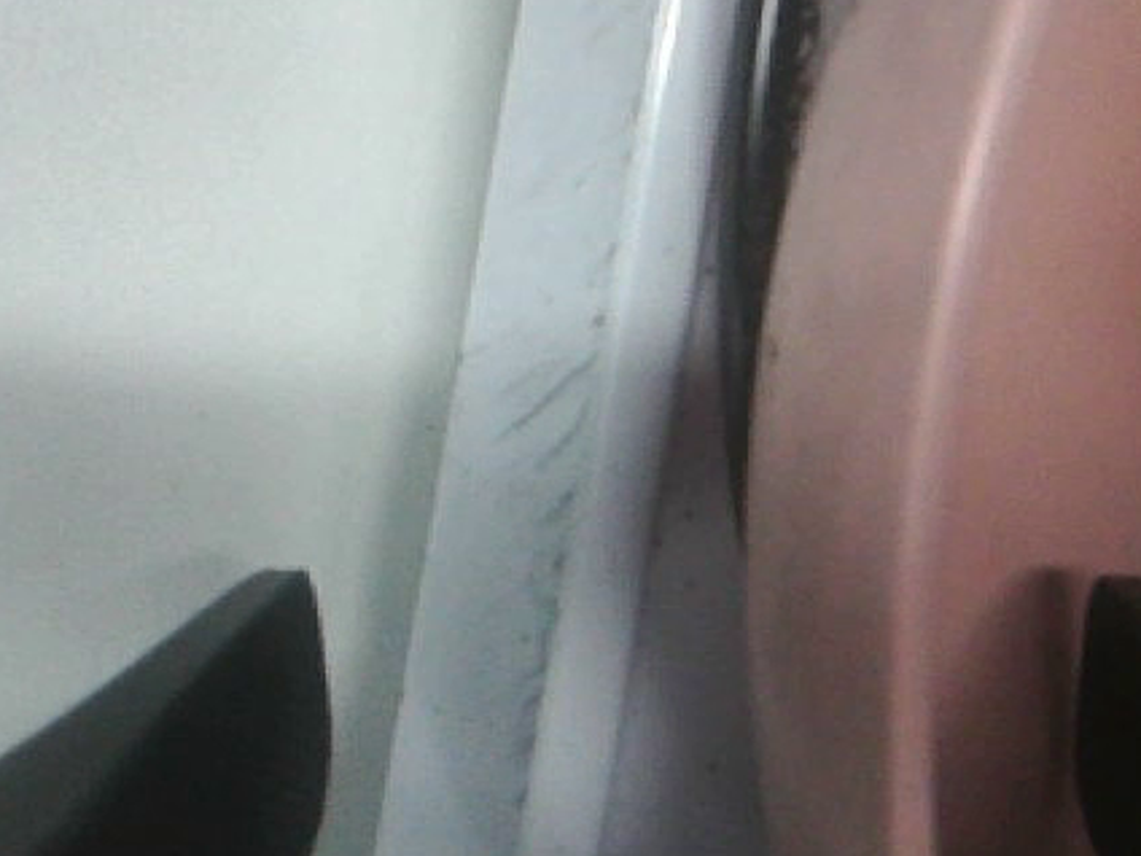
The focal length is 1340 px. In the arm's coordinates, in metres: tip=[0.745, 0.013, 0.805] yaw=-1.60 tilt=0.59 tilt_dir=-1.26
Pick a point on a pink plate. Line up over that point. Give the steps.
Pink plate: pixel (1018, 405)
Where the gripper would land: (686, 656)
Gap right in the image ≈ 0.030 m
Gap up in the image ≈ 0.022 m
Image right, in the arm's axes = (cos(yaw), sin(yaw)) = (cos(-1.60), sin(-1.60)) = (-0.029, -1.000)
Image up, in the arm's axes = (-sin(yaw), cos(yaw)) = (1.000, -0.029)
Move = gap right × image right + gap up × image up = 0.030 × (-0.029, -1.000) + 0.022 × (1.000, -0.029) = (0.021, -0.031) m
New position = tip + move = (0.745, 0.013) + (0.021, -0.031) = (0.766, -0.018) m
Length of the move = √(0.021² + (-0.031)²) = 0.037 m
Already lined up (within 0.02 m)? 0.037 ≥ 0.02, so no
